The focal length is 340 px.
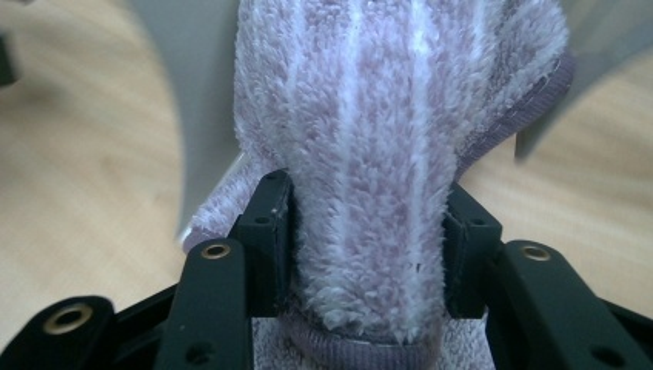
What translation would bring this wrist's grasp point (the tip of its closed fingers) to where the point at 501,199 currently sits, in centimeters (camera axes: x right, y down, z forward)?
(6.2, -0.1, 2.2)

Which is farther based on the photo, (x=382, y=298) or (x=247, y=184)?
(x=247, y=184)

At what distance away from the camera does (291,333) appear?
8.5 cm

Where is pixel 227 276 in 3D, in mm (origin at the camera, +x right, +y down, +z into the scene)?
(-19, 17, 63)

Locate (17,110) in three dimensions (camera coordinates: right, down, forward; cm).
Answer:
(-14.0, -3.4, 15.1)

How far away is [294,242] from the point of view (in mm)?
89

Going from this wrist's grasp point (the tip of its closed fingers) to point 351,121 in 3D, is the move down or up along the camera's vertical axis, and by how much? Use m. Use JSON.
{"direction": "up", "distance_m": 0.022}

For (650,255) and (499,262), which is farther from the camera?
(650,255)

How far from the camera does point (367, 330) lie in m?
0.079

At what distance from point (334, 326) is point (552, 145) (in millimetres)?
130

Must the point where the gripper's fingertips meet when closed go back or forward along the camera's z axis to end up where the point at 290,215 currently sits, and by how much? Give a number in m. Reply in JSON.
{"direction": "back", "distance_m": 0.024}

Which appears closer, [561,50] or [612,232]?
[561,50]

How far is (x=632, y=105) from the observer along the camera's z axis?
0.161 metres

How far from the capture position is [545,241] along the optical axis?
4.96 inches

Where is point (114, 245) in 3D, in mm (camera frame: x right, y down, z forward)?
(-77, 22, 121)

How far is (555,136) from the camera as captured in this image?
151mm

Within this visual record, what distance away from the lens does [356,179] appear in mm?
82

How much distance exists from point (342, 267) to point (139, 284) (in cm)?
7.7

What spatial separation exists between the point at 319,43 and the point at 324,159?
0.095ft

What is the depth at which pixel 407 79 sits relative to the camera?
0.261ft

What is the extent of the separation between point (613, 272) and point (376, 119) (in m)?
0.111

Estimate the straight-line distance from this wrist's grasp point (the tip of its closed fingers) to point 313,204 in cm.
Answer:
2.9

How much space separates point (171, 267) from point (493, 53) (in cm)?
12.1

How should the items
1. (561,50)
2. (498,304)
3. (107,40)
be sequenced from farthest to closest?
(107,40), (561,50), (498,304)

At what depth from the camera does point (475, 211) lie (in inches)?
3.20

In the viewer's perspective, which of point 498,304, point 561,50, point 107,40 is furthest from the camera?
point 107,40
